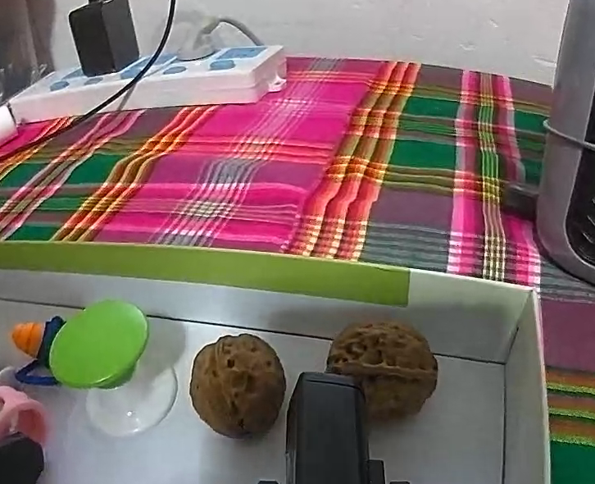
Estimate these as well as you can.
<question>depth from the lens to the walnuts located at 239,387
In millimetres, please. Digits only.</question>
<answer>133</answer>
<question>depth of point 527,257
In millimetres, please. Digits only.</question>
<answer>197</answer>
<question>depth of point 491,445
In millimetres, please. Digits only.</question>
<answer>131</answer>
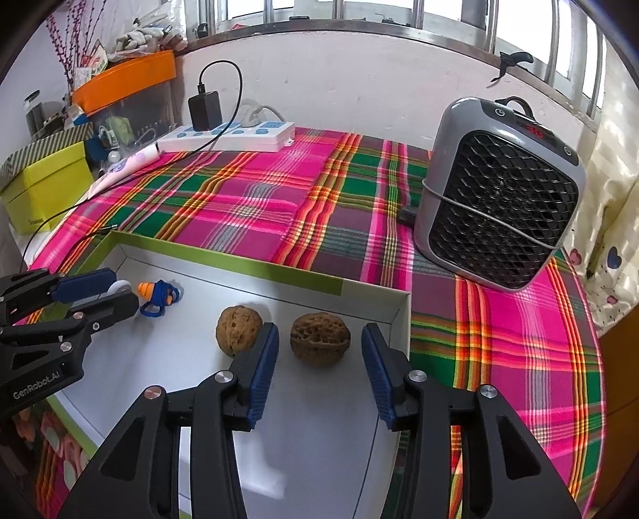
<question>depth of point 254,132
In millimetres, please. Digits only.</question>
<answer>310</answer>
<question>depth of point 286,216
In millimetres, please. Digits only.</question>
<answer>218</answer>
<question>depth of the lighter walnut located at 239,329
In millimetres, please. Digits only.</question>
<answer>125</answer>
